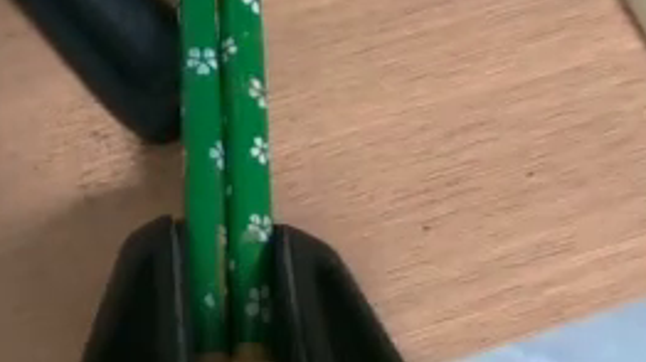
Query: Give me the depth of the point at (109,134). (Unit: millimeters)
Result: 169
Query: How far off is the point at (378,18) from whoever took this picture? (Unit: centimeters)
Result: 18.9
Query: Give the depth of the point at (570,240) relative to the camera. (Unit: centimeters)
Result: 18.5
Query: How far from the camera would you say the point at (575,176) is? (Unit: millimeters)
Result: 189
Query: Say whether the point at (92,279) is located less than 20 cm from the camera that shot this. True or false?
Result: True
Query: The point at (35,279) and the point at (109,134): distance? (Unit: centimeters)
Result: 3.5
